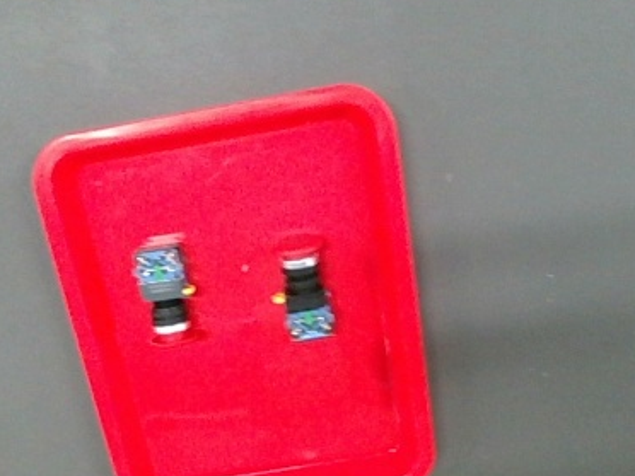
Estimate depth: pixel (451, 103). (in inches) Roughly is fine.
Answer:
~20 in
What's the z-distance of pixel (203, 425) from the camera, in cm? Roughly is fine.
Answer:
~55 cm
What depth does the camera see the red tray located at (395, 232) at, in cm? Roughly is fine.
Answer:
~50 cm
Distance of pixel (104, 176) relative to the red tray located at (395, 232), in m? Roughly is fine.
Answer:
~0.22 m
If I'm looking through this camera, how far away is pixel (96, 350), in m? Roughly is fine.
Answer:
~0.51 m
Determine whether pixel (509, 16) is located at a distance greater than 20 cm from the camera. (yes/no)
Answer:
yes
